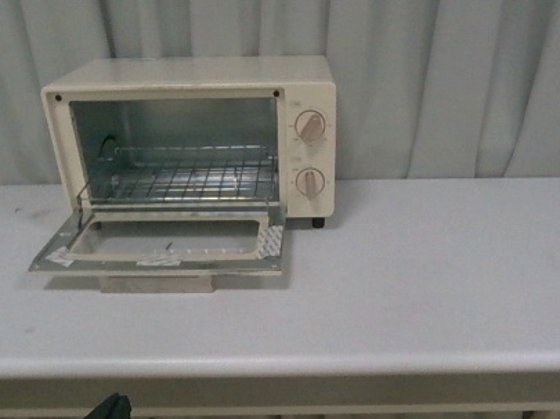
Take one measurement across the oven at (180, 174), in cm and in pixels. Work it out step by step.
Physical size ≈ 35.4 cm
Opposite edges: (60, 174), (333, 174)
Apparent size = 333 − 60 = 273 px
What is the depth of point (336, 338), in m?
0.544
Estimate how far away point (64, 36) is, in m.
0.723
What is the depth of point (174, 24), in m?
0.728
